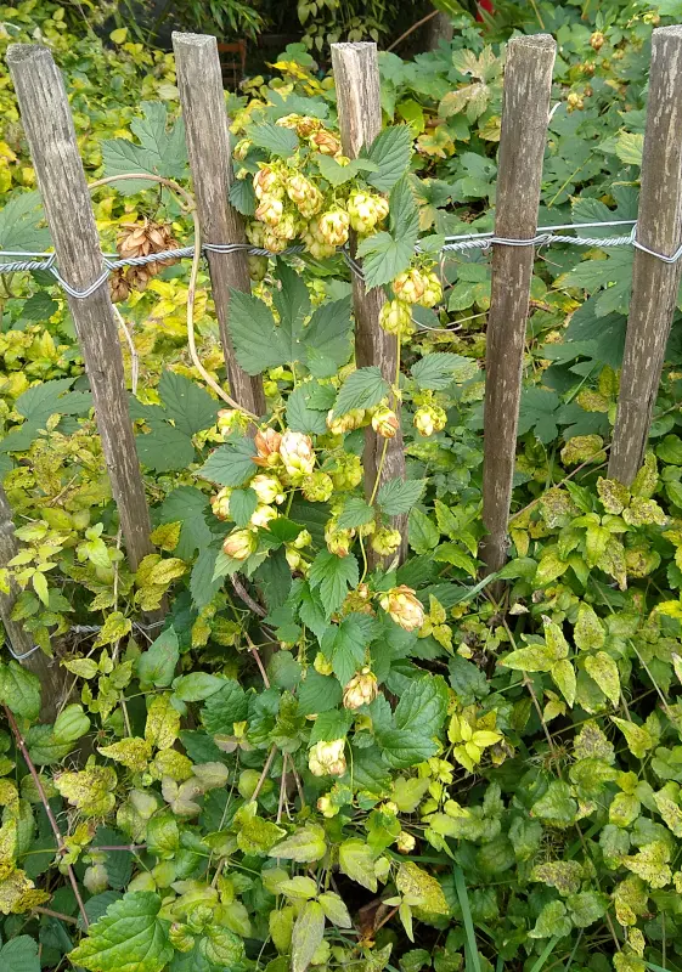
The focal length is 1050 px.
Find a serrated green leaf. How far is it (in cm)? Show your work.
Position in the image: (333, 578)
Opposite edges: (328, 616), (334, 554)
Apparent span = sqrt((334 - 328)**2 + (616 - 554)**2) = 62 px
Physical span ~ 5.8 cm
Distance from the camera = focal length * physical span / apparent span = 1050 * 5.8 / 62 = 98.2 cm
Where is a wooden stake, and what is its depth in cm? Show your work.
Position in the image: (512, 275)
Opposite edges: (490, 570), (530, 38)
Apparent span = sqrt((530 - 490)**2 + (570 - 38)**2) = 534 px
Physical span ~ 55.6 cm
Distance from the camera = focal length * physical span / apparent span = 1050 * 55.6 / 534 = 109.3 cm
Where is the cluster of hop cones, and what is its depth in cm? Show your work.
Position in the image: (140, 247)
Opposite edges: (114, 303), (159, 222)
Apparent span = sqrt((159 - 114)**2 + (303 - 222)**2) = 93 px
Physical span ~ 9.1 cm
Distance from the camera = focal length * physical span / apparent span = 1050 * 9.1 / 93 = 102.7 cm
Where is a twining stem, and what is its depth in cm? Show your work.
Position in the image: (193, 275)
Opposite edges: (145, 173), (254, 420)
Apparent span = sqrt((254 - 145)**2 + (420 - 173)**2) = 270 px
Physical span ~ 25.8 cm
Distance from the camera = focal length * physical span / apparent span = 1050 * 25.8 / 270 = 100.3 cm
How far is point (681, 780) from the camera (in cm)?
114.6
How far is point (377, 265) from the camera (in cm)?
91.9
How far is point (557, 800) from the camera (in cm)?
114.9
